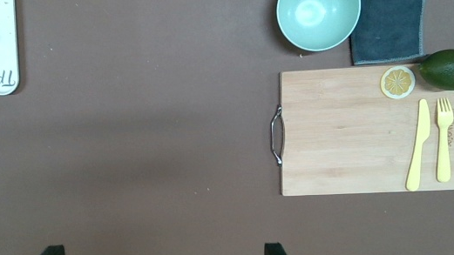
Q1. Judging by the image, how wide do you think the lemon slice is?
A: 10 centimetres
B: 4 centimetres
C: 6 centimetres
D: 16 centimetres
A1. C

